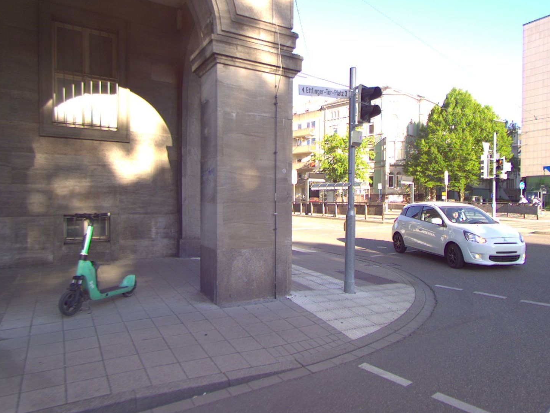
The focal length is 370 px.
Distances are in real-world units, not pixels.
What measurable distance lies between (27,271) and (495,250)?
9.19 meters

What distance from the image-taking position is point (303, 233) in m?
16.1

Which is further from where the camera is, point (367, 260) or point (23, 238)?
point (367, 260)

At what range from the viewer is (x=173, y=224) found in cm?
813

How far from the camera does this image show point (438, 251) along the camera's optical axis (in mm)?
9427

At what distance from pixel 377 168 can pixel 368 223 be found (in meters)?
35.9

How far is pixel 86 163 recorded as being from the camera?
23.9 ft

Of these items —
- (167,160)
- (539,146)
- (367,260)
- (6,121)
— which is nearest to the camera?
(6,121)

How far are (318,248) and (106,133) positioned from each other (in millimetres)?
7054

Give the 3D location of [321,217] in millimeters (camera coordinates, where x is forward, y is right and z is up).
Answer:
(26211, 3259, -726)

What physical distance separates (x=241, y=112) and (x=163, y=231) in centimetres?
390

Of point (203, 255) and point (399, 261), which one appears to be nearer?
point (203, 255)

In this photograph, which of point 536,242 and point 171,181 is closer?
point 171,181

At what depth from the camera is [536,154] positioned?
4599 centimetres

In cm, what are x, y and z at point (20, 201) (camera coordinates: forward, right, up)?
(674, -458, 9)

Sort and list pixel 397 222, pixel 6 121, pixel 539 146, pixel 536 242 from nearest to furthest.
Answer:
1. pixel 6 121
2. pixel 397 222
3. pixel 536 242
4. pixel 539 146

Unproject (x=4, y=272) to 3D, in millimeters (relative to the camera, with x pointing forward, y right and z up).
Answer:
(6378, -4590, -1072)

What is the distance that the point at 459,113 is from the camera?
1806 inches

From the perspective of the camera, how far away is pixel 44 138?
6899 millimetres

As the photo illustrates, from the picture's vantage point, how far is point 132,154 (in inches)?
303

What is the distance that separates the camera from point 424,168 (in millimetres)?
47040

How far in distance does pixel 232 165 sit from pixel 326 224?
1592 centimetres

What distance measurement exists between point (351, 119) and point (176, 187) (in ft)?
13.5
